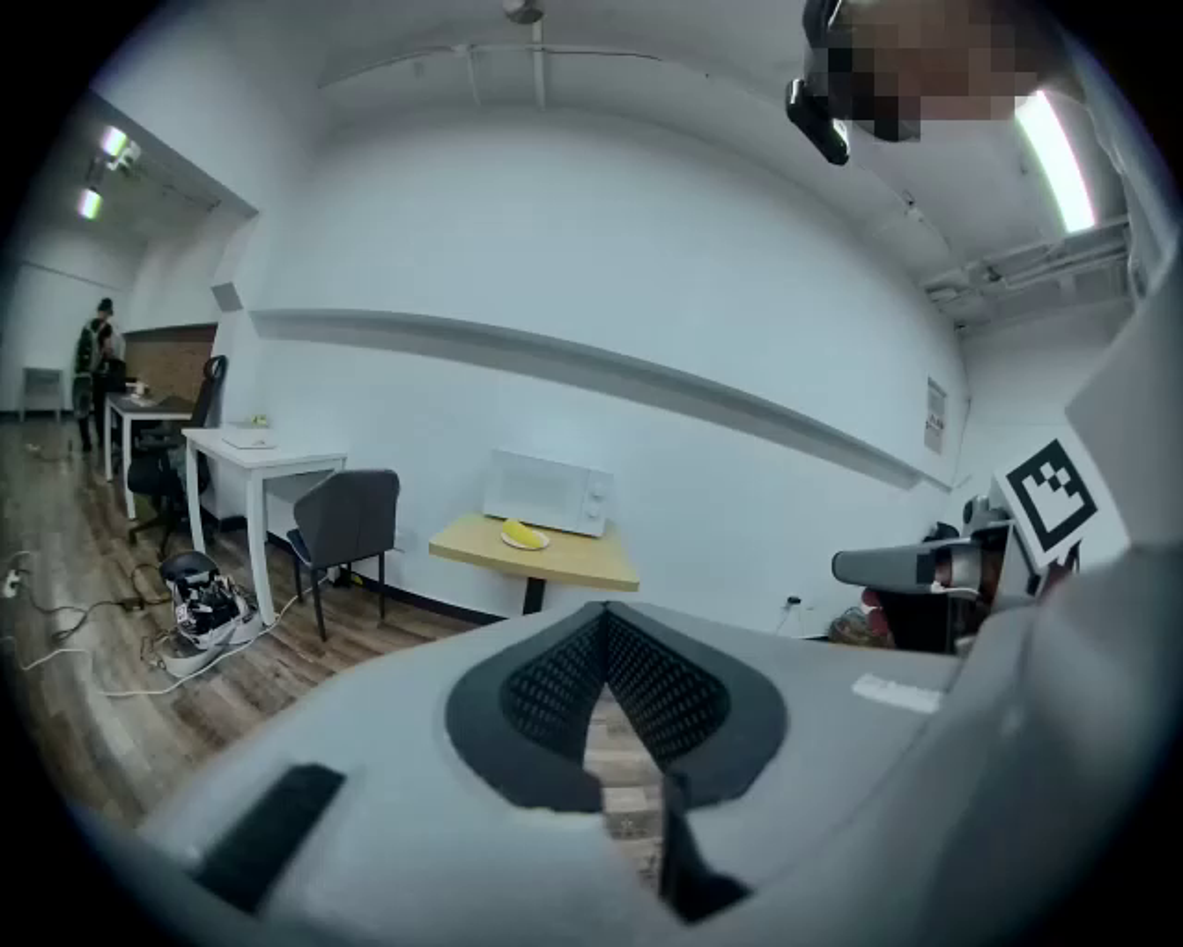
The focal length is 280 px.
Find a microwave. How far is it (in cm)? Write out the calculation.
Location: (536, 491)
Opposite edges: (486, 481), (608, 506)
Size in pixels = sqrt((608 - 486)^2 + (506 - 481)^2) = 125 px
Physical size ≈ 45.1 cm
Distance from the camera = focal length * physical size / size in pixels = 280 * 45.1 / 125 = 101.0 cm
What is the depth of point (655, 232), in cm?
105.3
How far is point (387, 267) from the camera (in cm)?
99.3
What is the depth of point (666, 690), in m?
0.07
